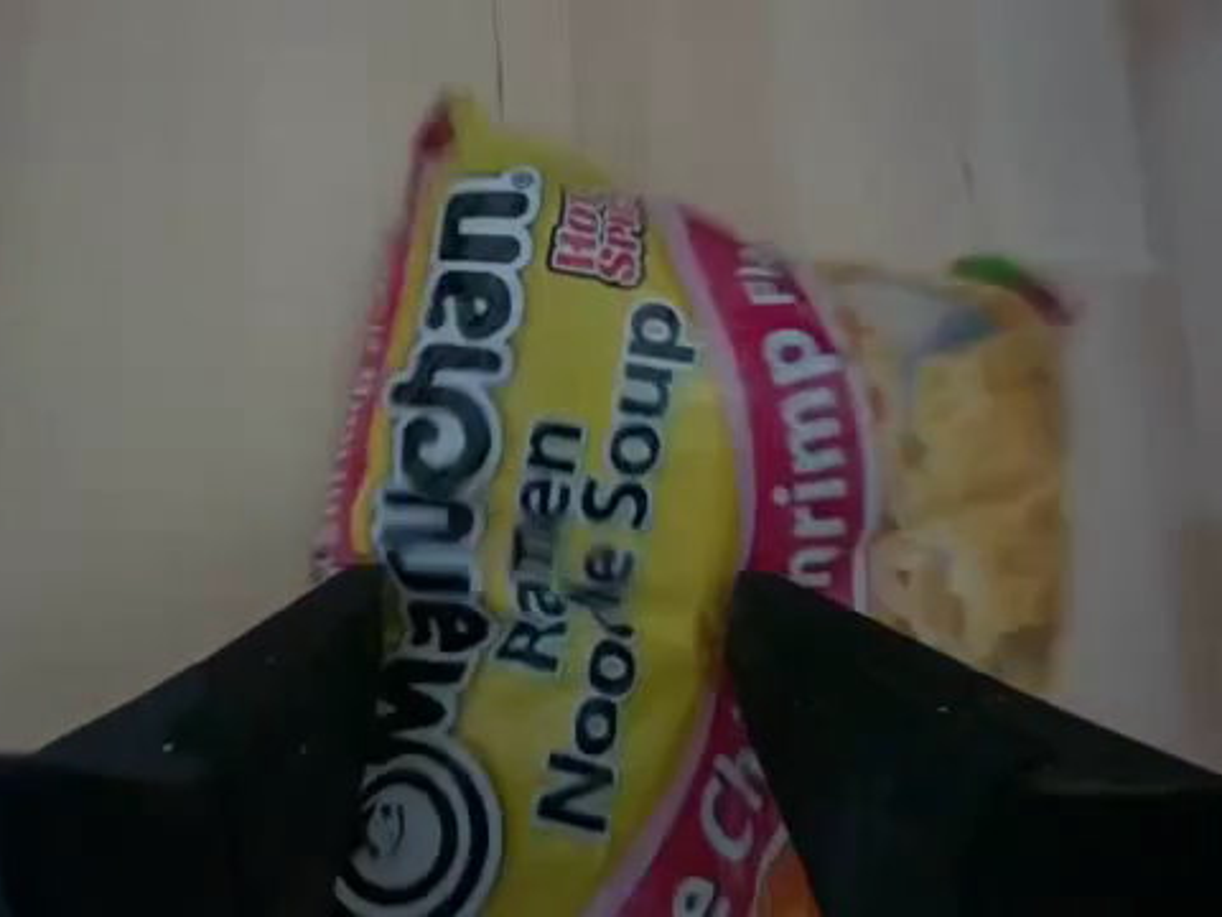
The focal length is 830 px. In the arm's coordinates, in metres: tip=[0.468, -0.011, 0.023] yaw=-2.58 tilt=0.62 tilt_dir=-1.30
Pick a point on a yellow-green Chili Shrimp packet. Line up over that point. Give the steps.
Yellow-green Chili Shrimp packet: pixel (693, 485)
Going straight down, the gripper lands at: (571, 610)
Offset right in the picture ≈ 0.011 m
Offset up in the picture ≈ 0.014 m
Picture right, in the arm's axes = (cos(yaw), sin(yaw)) = (cos(-2.58), sin(-2.58)) = (-0.846, -0.533)
Picture up, in the arm's axes = (-sin(yaw), cos(yaw)) = (0.533, -0.846)
Move = offset right × picture right + offset up × picture up = 0.011 × (-0.846, -0.533) + 0.014 × (0.533, -0.846) = (-0.002, -0.018) m
New position = tip + move = (0.468, -0.011) + (-0.002, -0.018) = (0.466, -0.029) m
Length of the move = √((-0.002)² + (-0.018)²) = 0.018 m
Lined up before moving (within 0.02 m)? 0.018 < 0.02, so yes
